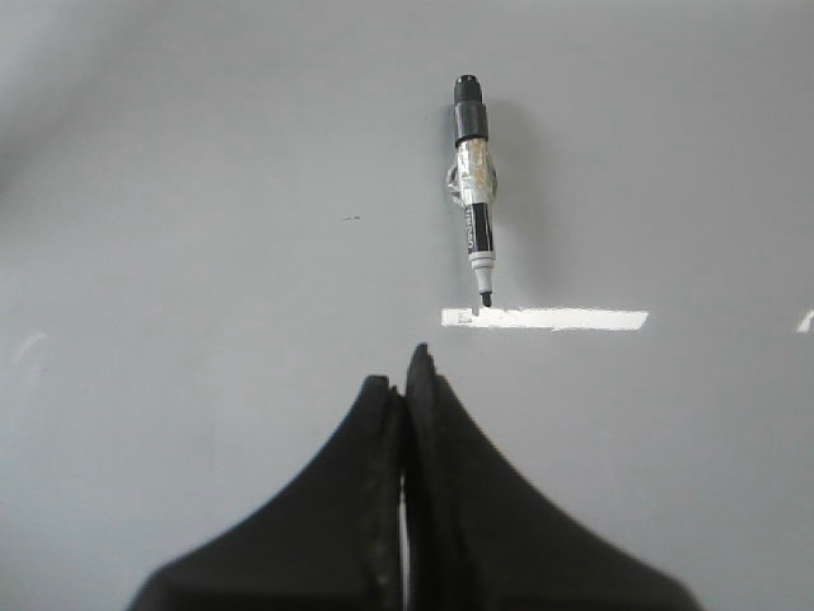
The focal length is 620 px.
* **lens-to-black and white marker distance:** 35.2 centimeters
